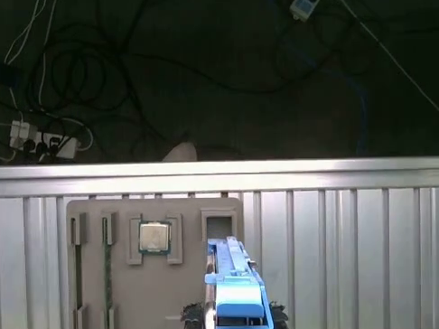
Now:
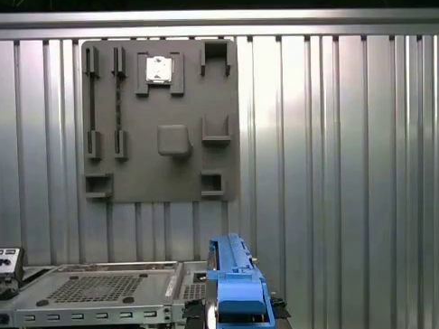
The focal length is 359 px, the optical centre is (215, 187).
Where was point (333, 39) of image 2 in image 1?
[351, 192]
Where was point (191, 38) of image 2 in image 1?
[191, 195]
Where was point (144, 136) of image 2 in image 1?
[138, 307]
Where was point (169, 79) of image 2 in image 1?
[165, 247]
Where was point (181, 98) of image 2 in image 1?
[179, 268]
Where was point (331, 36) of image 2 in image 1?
[348, 190]
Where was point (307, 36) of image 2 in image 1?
[322, 190]
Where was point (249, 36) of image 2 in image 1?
[257, 191]
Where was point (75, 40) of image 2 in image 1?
[59, 197]
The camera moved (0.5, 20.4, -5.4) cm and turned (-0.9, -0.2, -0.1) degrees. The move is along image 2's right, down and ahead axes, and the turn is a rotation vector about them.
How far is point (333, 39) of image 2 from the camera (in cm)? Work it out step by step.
Same point in image 1: (351, 192)
Lens distortion: small
Without the rotation = (351, 192) rotated by (0.9, 0.2, 0.1) degrees = (352, 187)
Parallax in y = 187 - 39 = 148 px
Pixels from centre = 187 - 187 = 0 px
Depth = (focal length × move down - pixels from centre × move ahead) / parallax = (359 × 20.4 - 0 × (-5.4)) / 148 = (7323.6 - 0) / 148 = 7323.6 / 148 = 49.5 cm
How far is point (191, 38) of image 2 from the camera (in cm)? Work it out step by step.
Same point in image 1: (191, 195)
Lens distortion: small
Without the rotation = (191, 195) rotated by (0.9, 0.2, 0.1) degrees = (192, 189)
Parallax in y = 189 - 38 = 151 px
Pixels from centre = 189 - 187 = 2 px
Depth = (focal length × move down - pixels from centre × move ahead) / parallax = (359 × 20.4 - 2 × (-5.4)) / 151 = (7323.6 - (-10.8)) / 151 = 7334.4 / 151 = 48.6 cm
